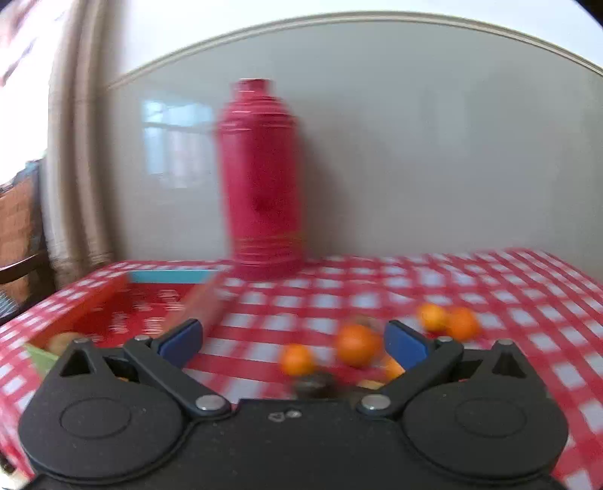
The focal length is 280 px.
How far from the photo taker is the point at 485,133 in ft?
1.467

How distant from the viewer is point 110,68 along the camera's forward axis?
577 millimetres

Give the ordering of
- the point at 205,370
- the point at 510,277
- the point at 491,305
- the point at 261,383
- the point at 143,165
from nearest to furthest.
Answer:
the point at 261,383
the point at 205,370
the point at 491,305
the point at 510,277
the point at 143,165

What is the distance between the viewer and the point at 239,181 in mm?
433

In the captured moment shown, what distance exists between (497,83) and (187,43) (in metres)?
0.741

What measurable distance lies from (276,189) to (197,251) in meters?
0.321

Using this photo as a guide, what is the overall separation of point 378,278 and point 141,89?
744 mm

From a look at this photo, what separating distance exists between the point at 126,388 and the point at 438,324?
0.970 ft

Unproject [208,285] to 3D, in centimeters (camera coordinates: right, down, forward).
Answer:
(-10.9, 3.8, 34.6)

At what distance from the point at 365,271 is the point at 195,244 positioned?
41.0 centimetres

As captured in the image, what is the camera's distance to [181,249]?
672 mm

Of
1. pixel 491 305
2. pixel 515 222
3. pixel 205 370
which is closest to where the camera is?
pixel 205 370

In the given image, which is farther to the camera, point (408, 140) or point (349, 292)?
point (408, 140)

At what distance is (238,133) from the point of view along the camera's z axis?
0.407m

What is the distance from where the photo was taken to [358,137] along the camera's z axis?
0.516m

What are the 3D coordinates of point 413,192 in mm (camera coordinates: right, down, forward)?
(241, -128, 522)

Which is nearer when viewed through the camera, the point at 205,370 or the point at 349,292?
the point at 205,370

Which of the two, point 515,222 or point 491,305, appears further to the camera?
point 515,222

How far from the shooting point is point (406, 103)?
47.3 centimetres

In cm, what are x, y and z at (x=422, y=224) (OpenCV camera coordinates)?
(26.5, -6.6, 53.4)

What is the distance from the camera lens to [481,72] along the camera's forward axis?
0.406m

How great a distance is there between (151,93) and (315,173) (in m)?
0.489

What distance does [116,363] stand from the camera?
7.3 cm
